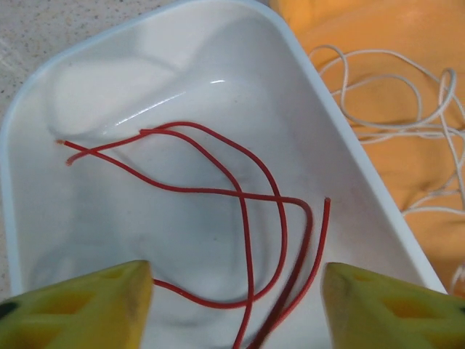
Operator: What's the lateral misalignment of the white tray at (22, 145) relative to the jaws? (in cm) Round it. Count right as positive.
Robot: -12
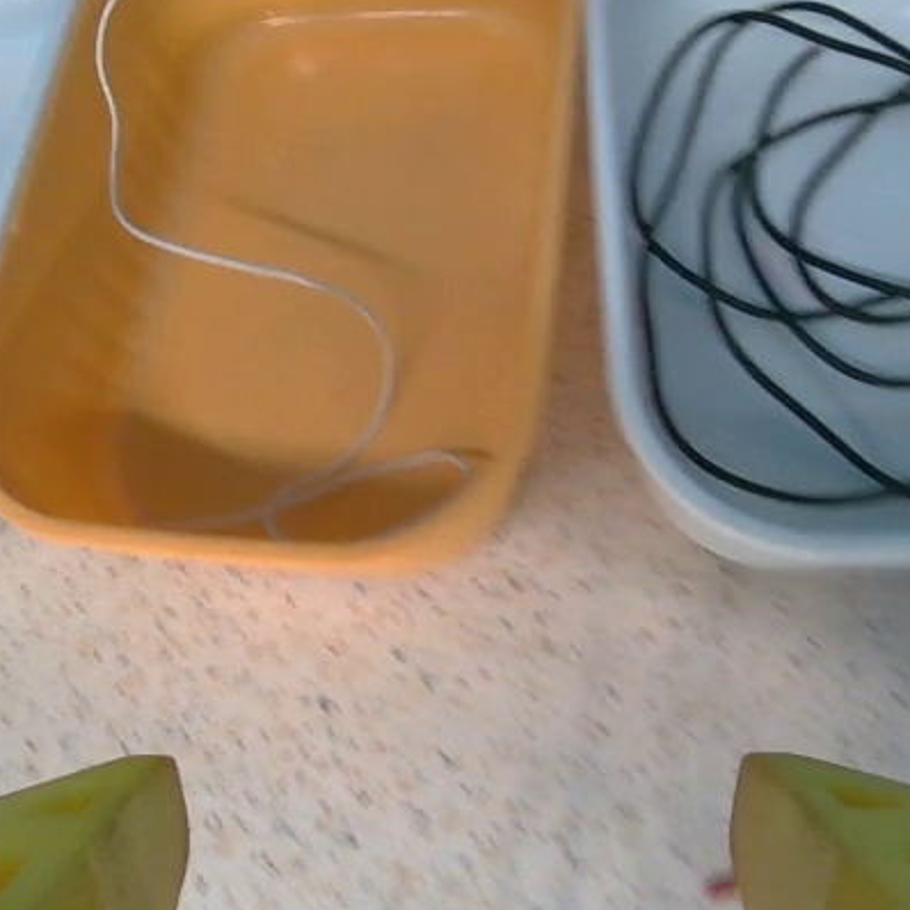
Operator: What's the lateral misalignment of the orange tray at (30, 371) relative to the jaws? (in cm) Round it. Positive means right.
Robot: -13
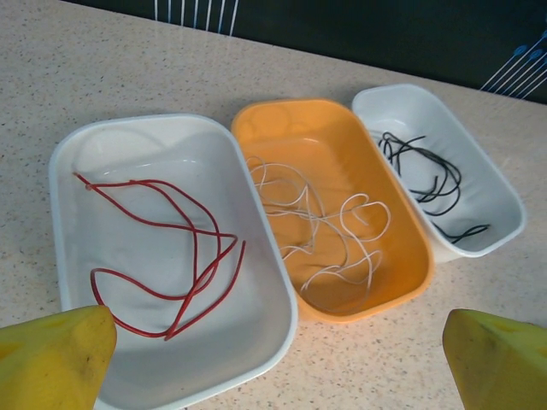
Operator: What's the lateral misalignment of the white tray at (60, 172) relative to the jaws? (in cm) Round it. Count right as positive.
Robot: -18
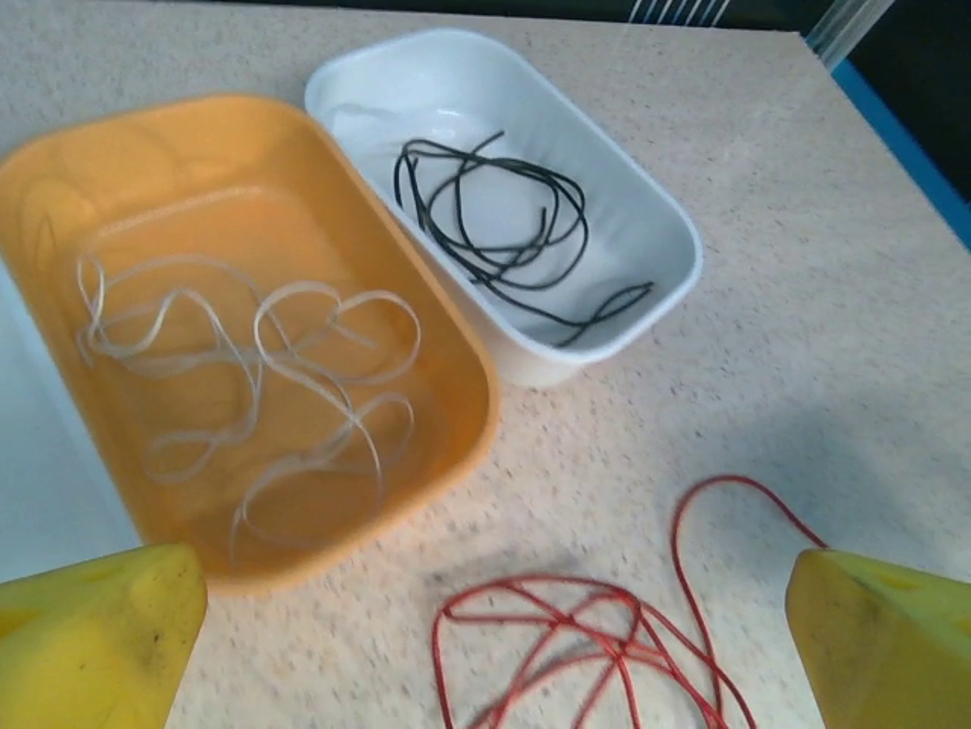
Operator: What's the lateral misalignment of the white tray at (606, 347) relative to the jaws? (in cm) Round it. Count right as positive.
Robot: 6
